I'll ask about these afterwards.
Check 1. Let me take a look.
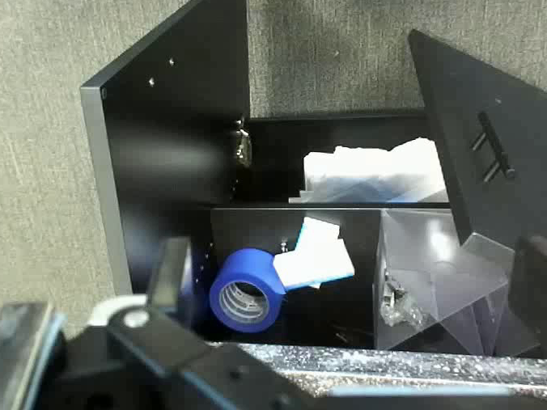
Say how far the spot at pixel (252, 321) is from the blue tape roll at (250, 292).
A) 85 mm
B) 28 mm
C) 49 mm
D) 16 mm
C
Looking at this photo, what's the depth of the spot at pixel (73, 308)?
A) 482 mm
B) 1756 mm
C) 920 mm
B
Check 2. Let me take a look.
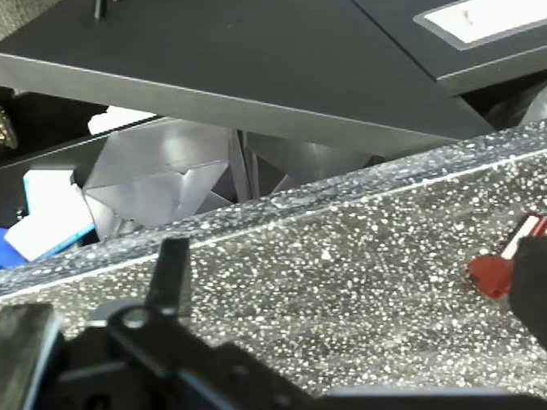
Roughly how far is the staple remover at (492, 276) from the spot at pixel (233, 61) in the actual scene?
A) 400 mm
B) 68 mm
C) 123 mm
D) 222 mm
D
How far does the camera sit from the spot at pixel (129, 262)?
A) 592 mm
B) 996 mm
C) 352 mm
C
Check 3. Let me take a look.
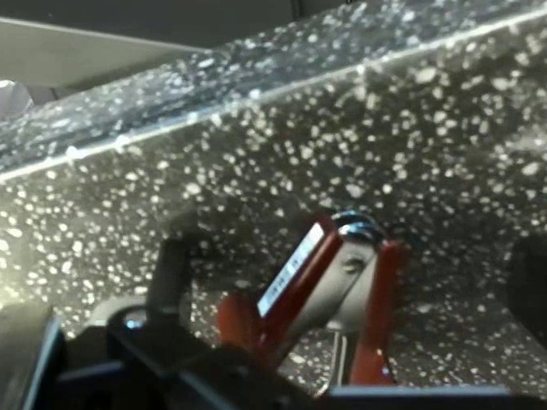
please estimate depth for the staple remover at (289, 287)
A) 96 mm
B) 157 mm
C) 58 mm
B
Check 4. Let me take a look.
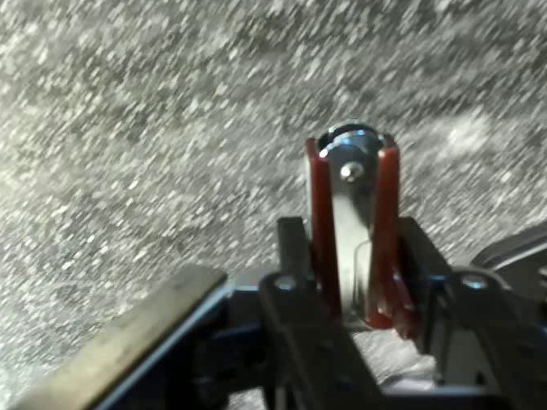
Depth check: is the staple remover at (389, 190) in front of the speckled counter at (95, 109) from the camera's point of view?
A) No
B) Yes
B
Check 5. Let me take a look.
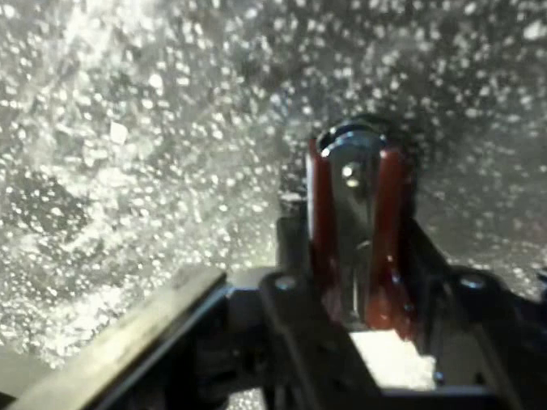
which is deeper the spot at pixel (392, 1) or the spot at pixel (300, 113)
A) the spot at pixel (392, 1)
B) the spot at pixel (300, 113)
B
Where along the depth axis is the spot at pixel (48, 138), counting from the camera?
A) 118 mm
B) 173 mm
B
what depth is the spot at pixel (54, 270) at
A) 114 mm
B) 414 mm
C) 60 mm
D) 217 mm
D
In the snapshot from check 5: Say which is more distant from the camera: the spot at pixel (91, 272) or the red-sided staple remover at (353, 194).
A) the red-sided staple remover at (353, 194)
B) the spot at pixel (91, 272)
B
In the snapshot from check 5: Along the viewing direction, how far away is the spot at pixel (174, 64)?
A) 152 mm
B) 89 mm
A
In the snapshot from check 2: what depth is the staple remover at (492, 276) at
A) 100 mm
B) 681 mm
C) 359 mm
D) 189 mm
C
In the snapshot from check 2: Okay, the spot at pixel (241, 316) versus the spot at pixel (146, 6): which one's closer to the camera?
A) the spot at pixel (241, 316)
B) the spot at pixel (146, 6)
A
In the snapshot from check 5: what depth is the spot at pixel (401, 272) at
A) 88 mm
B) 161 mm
B
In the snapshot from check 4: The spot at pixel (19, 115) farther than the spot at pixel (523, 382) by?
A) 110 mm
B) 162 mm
B
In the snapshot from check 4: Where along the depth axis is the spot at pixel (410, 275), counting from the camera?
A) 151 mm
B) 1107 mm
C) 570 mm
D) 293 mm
A
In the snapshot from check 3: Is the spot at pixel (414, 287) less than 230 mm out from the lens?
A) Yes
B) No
A
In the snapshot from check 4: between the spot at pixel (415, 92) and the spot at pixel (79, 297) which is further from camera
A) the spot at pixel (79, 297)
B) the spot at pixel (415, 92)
A
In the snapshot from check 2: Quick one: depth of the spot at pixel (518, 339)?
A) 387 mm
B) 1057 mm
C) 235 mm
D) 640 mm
A
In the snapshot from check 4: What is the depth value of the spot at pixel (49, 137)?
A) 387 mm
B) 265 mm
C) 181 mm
B
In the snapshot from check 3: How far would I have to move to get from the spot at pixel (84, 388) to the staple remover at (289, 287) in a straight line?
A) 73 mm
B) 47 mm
A
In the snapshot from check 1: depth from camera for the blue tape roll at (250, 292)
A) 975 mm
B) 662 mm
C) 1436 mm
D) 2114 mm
A
